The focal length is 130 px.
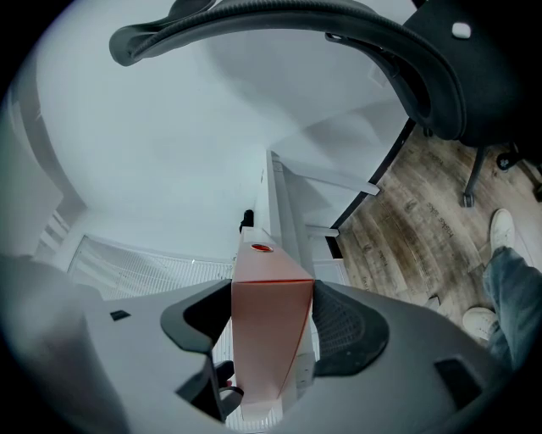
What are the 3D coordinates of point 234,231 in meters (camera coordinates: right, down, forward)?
(-0.277, 0.110, 0.923)

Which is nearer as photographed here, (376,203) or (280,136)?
(280,136)

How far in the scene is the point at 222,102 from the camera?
38.7cm

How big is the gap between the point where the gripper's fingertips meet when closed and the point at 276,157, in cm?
55.9

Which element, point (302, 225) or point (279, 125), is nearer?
point (302, 225)

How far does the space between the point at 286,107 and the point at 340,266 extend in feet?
3.555

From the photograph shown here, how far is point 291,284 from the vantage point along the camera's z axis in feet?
0.302

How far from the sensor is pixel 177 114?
384 millimetres

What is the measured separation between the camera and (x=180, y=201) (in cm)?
73.8

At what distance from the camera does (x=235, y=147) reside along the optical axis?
54.1 cm

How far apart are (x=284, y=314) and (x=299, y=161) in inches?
25.34

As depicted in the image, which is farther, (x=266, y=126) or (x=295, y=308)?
(x=266, y=126)

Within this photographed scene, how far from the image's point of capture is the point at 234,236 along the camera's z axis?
90.1 centimetres

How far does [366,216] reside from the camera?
2.562ft

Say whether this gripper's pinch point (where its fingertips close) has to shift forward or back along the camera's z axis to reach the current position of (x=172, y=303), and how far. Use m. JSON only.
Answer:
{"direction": "back", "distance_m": 0.054}

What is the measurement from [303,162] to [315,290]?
632 mm

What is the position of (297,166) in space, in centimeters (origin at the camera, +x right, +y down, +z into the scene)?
(12.7, -24.7, 59.9)

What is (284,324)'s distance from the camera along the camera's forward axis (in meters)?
0.094

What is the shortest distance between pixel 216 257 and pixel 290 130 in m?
0.824

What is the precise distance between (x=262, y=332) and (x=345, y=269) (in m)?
1.038

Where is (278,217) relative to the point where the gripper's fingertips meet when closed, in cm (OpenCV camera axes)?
(2.2, -5.2, 18.9)

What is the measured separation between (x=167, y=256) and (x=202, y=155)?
2.253ft

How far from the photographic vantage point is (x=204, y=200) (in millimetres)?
754

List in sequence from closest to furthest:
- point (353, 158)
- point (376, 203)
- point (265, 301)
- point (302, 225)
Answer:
point (265, 301) < point (302, 225) < point (353, 158) < point (376, 203)

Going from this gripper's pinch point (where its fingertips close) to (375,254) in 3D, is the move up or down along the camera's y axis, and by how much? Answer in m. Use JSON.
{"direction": "down", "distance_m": 0.189}

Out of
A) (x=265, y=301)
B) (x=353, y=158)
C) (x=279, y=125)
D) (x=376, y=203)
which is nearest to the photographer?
(x=265, y=301)

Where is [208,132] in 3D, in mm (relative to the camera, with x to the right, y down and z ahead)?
(-276, -370, 471)
